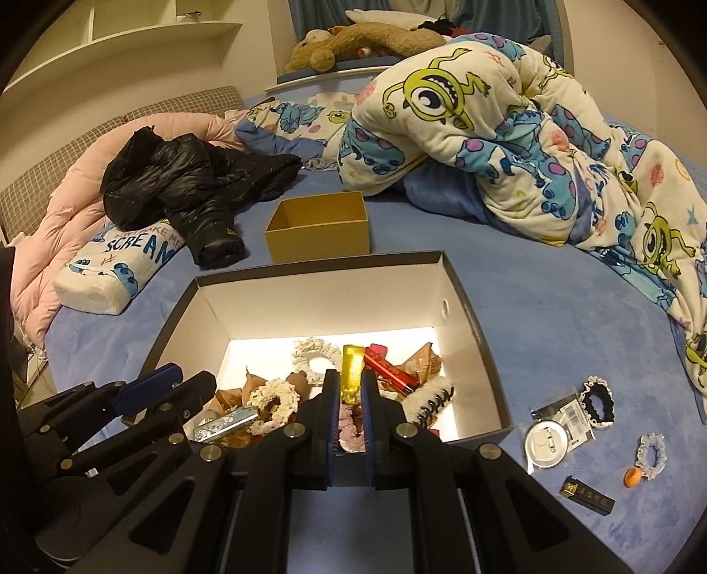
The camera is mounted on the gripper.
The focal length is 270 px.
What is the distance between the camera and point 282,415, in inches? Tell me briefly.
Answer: Approximately 9.1 in.
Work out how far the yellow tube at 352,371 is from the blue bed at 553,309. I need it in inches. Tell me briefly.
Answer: roughly 15.6 in
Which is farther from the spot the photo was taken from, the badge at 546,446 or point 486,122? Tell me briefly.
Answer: Point 486,122, I'd say.
